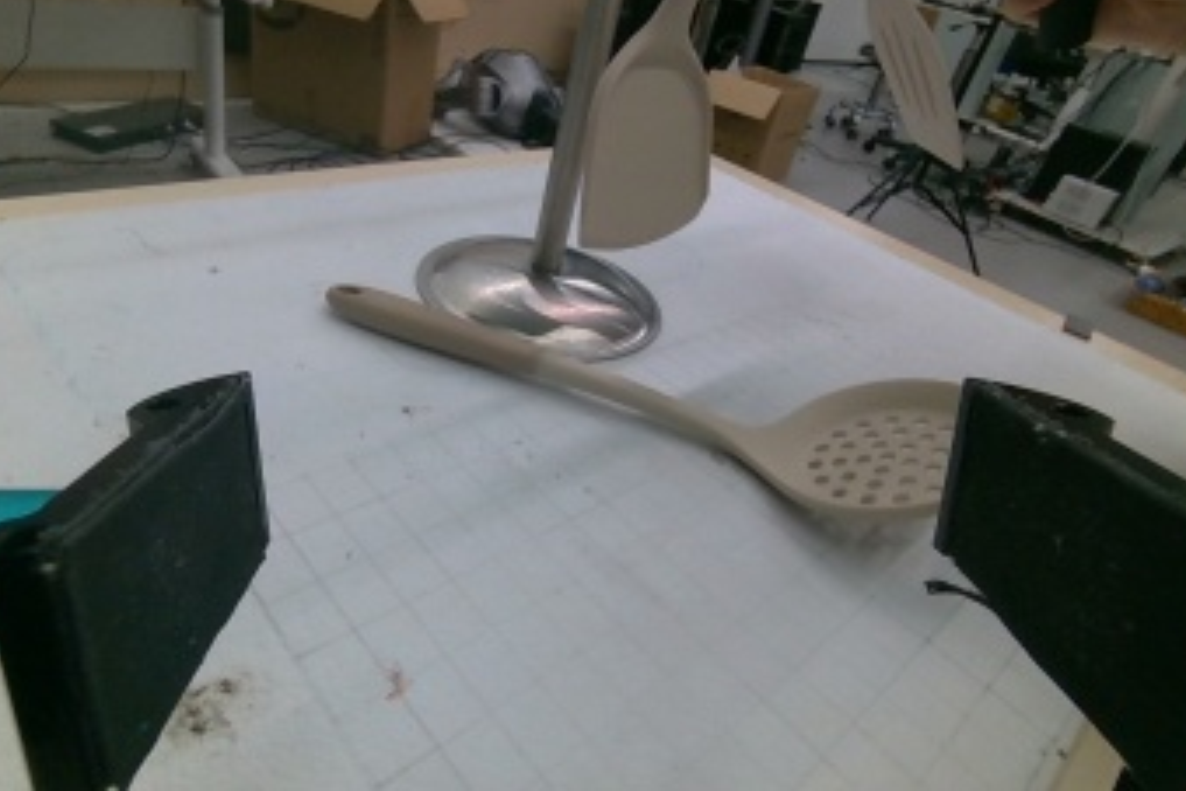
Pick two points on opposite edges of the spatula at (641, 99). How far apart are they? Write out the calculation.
Real size: about 5.7 cm
Opposite edges: (594, 97), (709, 102)
Apparent size = sqrt((709 - 594)^2 + (102 - 97)^2) = 115 px
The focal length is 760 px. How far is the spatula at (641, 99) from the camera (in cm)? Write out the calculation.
Distance from the camera = focal length * real size / apparent size = 760 * 5.7 / 115 = 37.7 cm
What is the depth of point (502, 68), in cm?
263.5
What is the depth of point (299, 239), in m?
0.468
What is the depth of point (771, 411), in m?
0.403
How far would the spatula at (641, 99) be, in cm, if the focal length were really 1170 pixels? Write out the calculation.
Distance from the camera = focal length * real size / apparent size = 1170 * 5.7 / 115 = 58.0 cm
